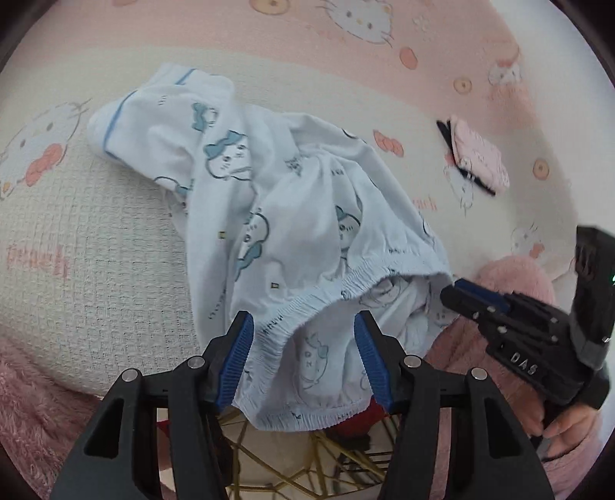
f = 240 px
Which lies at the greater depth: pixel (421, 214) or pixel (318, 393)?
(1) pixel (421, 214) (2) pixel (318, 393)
1
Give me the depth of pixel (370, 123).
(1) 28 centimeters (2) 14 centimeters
1
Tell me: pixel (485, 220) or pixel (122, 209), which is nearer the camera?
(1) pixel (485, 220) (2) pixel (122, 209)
2
